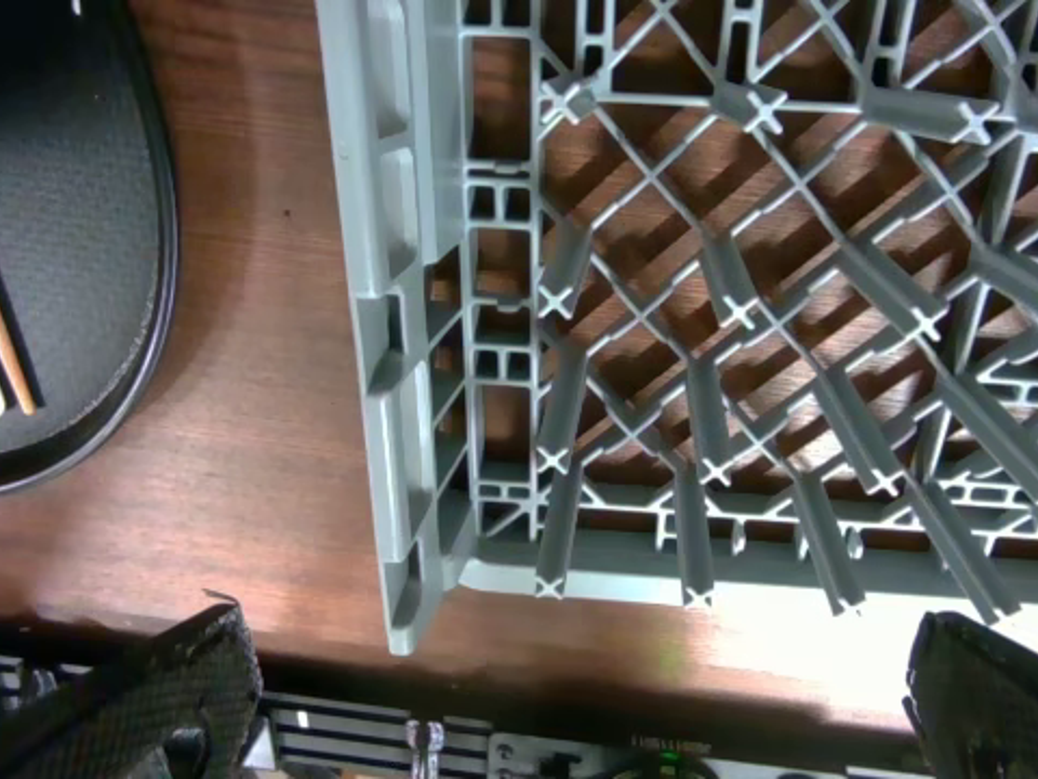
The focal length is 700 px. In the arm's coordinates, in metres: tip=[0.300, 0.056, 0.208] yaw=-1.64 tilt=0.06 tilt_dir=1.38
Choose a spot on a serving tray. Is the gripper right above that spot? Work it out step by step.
Serving tray: pixel (74, 150)
Going straight down, the gripper lands at: (619, 260)
Error right in the image ≈ -0.226 m
Error up in the image ≈ 0.042 m
Image right, in the arm's axes = (cos(yaw), sin(yaw)) = (cos(-1.64), sin(-1.64)) = (-0.069, -0.998)
Image up, in the arm's axes = (-sin(yaw), cos(yaw)) = (0.998, -0.069)
Move = error right × image right + error up × image up = -0.226 × (-0.069, -0.998) + 0.042 × (0.998, -0.069) = (0.058, 0.223) m
Target = tip + move = (0.300, 0.056) + (0.058, 0.223) = (0.358, 0.279) m
Length of the move = √(0.058² + 0.223²) = 0.230 m
Lined up (within 0.02 m)? 0.230 ≥ 0.02, so no
